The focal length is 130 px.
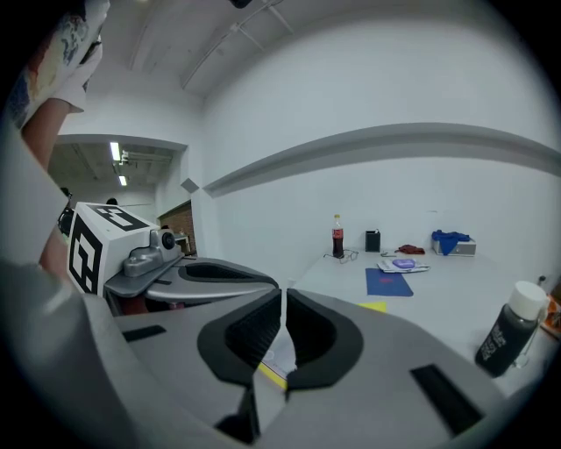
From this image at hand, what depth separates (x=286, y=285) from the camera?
1255mm

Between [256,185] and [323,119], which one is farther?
[256,185]

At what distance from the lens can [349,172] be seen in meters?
0.862

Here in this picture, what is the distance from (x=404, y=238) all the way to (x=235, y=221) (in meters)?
1.637

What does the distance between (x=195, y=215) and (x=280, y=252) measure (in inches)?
58.83

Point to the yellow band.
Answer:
(373, 307)

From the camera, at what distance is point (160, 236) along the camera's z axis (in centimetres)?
10.7

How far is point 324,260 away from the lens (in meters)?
0.734

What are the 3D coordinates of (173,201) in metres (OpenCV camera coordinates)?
(-2.739, -0.557, 2.743)

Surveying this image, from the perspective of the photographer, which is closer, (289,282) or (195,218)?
(289,282)

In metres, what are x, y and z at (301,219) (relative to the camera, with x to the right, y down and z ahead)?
(0.151, -0.032, 1.093)

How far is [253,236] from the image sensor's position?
1408 millimetres

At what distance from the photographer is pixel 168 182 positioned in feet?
9.753

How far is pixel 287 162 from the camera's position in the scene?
110.4cm

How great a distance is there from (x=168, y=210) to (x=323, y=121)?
14.055 ft

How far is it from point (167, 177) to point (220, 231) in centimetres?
312.5

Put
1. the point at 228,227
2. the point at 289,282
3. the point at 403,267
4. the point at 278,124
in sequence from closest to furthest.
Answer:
the point at 403,267, the point at 278,124, the point at 289,282, the point at 228,227

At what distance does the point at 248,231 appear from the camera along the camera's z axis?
1447mm
